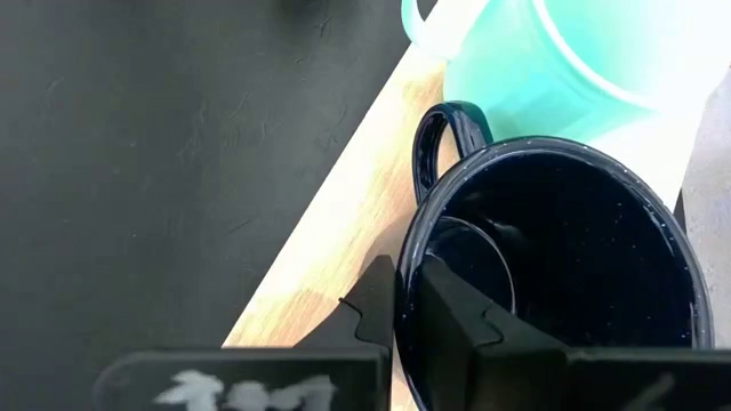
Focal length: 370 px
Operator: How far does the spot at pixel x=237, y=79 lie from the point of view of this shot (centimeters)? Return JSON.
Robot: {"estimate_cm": 34.0}
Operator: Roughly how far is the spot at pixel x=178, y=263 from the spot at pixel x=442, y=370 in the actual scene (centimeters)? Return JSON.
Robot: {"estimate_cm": 27.9}
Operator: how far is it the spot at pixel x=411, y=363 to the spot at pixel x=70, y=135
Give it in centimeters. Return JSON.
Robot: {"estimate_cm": 34.3}
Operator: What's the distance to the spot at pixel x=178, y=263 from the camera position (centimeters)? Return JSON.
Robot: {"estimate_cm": 29.6}
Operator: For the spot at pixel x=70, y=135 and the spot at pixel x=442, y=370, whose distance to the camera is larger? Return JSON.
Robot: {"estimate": "spot at pixel x=70, y=135"}
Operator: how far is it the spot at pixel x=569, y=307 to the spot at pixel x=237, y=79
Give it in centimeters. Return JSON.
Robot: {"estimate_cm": 32.2}
